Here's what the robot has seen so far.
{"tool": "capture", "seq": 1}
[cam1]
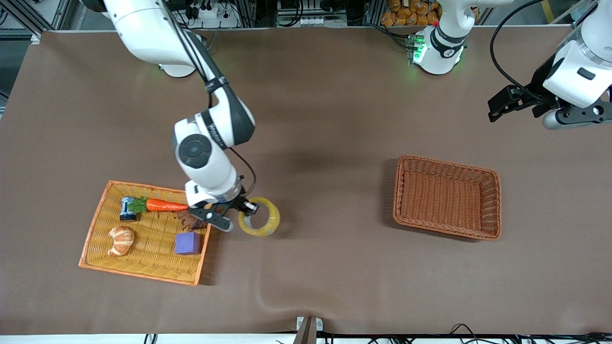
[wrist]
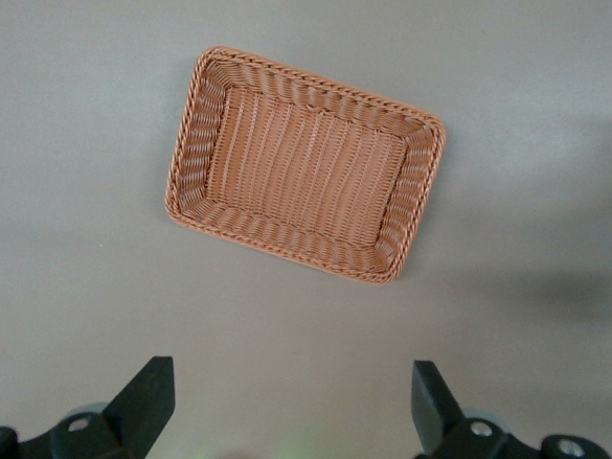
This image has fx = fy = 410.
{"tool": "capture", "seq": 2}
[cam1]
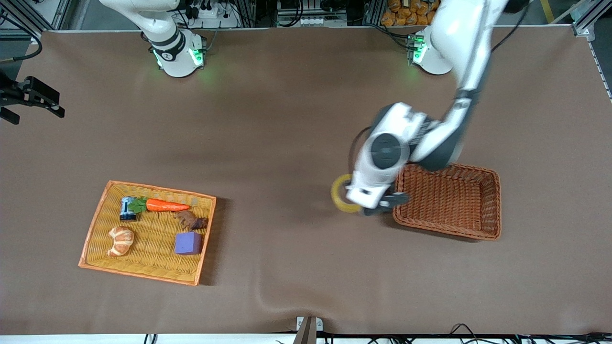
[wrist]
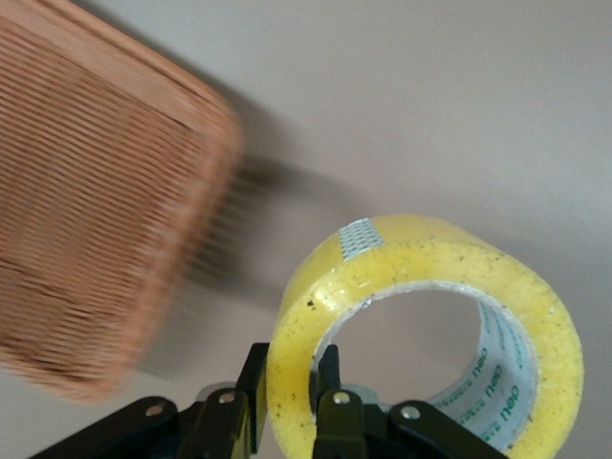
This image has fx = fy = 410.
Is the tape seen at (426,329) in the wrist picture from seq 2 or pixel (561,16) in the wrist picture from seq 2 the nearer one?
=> Pixel (561,16) in the wrist picture from seq 2
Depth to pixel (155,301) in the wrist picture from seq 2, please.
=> About 26.8 cm
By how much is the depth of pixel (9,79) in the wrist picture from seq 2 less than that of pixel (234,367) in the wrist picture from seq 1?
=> 36.9 cm
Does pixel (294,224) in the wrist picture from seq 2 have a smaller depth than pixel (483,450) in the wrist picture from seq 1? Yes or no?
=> No
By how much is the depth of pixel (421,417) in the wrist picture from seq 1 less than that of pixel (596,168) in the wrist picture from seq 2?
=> 14.3 cm
